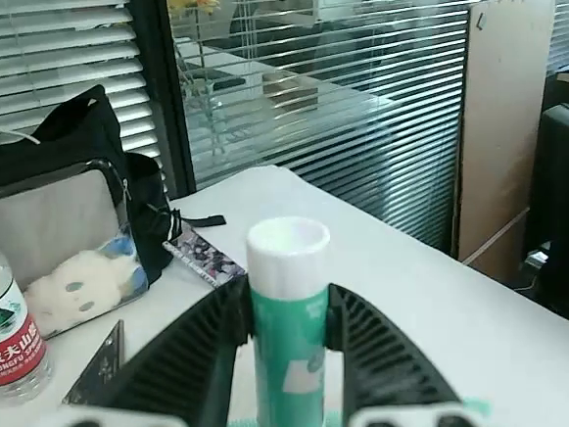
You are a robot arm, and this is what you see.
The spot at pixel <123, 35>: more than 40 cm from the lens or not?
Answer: Yep
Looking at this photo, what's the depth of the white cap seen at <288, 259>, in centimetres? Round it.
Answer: 11 cm
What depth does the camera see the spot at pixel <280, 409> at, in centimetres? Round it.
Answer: 14 cm
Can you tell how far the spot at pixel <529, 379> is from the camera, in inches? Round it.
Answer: 17 in
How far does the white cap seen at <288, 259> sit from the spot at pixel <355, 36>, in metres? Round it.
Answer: 0.94 m
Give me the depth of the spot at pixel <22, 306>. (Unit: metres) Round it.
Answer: 0.41 m
